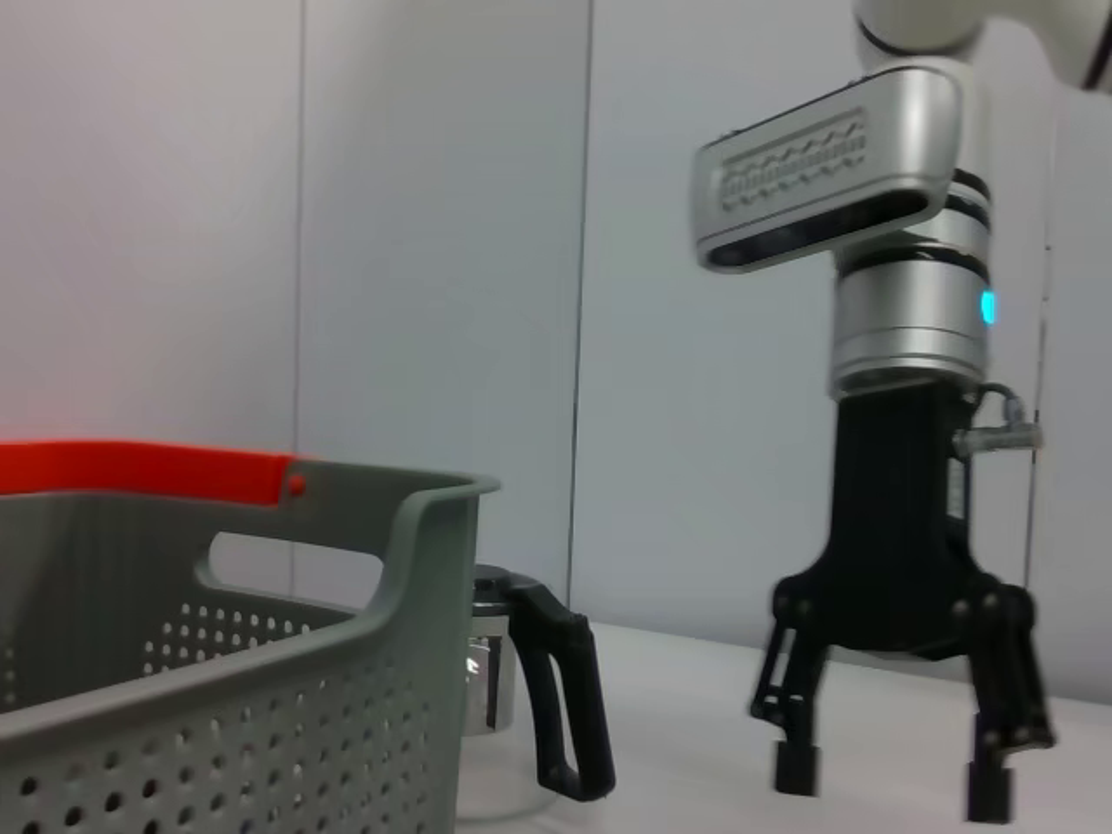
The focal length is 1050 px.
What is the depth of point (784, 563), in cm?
91.2
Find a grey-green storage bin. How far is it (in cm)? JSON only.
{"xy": [176, 702], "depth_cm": 25.8}
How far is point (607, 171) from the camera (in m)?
0.965
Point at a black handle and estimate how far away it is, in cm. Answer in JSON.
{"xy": [546, 629], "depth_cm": 53.5}
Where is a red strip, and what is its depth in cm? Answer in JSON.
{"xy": [59, 464], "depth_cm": 49.7}
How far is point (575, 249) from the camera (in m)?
0.962
